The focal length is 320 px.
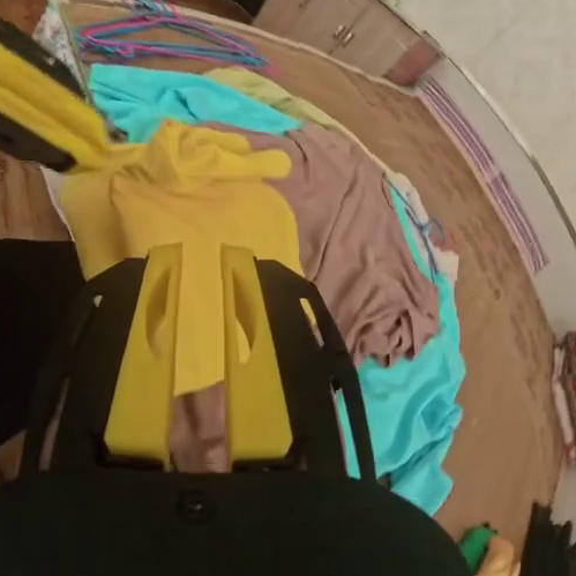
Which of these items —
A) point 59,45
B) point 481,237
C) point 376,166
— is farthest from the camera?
point 481,237

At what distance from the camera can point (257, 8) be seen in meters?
2.34

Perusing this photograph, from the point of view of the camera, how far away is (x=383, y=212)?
65.1 centimetres

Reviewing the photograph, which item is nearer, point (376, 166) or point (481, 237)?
point (376, 166)

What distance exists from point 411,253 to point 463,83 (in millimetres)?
1767

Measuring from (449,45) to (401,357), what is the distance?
2.16 meters

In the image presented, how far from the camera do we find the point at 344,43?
168.9 cm

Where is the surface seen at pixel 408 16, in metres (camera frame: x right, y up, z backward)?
(0.955, 1.739, -1.706)

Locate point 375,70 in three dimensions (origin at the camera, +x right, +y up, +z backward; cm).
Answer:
(58.7, 121.6, -164.9)

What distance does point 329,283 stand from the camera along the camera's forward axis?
45.5cm

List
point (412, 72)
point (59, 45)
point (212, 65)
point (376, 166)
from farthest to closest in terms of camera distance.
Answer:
point (412, 72) → point (376, 166) → point (212, 65) → point (59, 45)

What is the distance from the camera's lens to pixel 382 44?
1.56 m

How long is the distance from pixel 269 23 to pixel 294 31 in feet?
0.88

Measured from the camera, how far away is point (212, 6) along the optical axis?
2.14 m

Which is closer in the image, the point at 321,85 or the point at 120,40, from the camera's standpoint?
the point at 120,40

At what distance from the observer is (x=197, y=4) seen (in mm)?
2029

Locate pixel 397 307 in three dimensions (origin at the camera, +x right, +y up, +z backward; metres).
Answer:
(0.165, -0.030, -0.489)

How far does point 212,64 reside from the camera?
569 mm

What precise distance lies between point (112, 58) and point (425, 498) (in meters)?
0.87

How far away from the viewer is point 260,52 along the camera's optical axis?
760 millimetres

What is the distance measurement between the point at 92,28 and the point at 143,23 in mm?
127

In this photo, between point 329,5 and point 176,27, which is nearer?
point 176,27

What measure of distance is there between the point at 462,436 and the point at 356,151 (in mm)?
647
